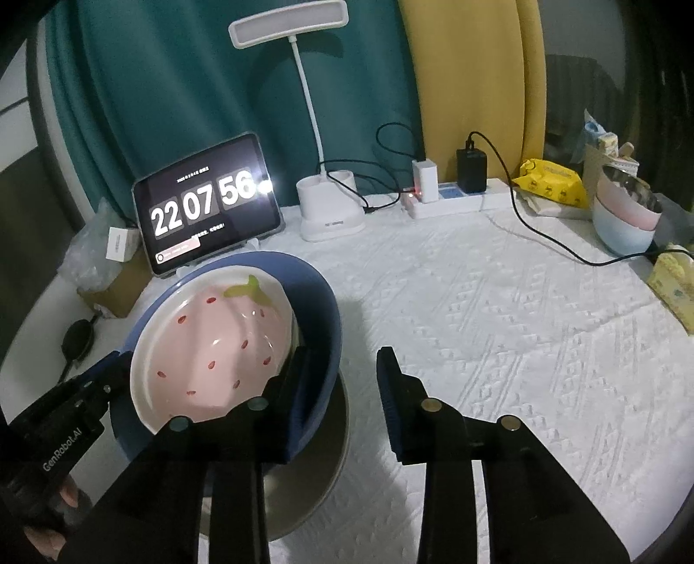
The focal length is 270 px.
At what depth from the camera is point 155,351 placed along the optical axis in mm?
148

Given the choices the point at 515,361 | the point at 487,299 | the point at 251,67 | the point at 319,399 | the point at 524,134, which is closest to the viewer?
the point at 319,399

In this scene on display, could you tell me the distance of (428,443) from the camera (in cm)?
6.6

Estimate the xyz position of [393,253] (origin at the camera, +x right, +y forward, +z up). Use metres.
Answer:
(0.063, 0.338, 0.039)

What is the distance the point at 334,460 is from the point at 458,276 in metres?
0.233

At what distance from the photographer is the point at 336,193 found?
0.390 metres

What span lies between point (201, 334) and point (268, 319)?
0.192 ft

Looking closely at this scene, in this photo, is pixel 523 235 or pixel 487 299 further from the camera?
pixel 523 235

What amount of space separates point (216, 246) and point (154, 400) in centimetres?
31.2

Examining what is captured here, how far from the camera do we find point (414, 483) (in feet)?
0.470

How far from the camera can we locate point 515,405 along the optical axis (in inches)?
6.47

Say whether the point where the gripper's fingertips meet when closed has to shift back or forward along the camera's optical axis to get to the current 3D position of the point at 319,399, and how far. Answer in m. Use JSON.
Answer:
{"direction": "back", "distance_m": 0.027}

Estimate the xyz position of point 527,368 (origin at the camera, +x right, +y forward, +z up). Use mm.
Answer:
(159, 184, -74)

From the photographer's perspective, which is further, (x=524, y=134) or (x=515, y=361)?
(x=524, y=134)

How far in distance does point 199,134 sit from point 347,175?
0.909ft

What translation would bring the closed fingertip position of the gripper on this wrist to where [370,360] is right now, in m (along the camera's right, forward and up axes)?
(0.022, 0.100, -0.032)

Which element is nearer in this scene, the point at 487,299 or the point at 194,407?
the point at 194,407

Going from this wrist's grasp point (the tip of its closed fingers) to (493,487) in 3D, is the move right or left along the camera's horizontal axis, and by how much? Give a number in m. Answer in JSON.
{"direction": "right", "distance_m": 0.038}

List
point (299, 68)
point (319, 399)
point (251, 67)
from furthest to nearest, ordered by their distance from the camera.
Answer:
1. point (251, 67)
2. point (299, 68)
3. point (319, 399)

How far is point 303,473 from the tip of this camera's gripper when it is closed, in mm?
82

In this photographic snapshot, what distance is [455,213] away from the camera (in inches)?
14.99

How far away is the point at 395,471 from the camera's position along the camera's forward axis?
15.3 centimetres

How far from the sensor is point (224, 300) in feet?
0.597

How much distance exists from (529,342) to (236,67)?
1.824ft

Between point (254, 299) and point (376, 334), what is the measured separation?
0.124m

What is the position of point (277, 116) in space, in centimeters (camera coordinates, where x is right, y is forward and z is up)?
(-10.9, 36.9, 27.4)

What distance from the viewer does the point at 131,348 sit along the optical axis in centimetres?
14.4
